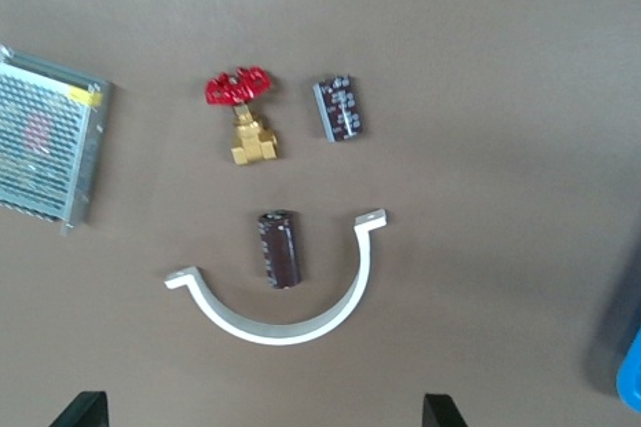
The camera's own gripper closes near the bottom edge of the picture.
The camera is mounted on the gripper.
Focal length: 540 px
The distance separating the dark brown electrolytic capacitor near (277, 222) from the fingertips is 28.9cm.
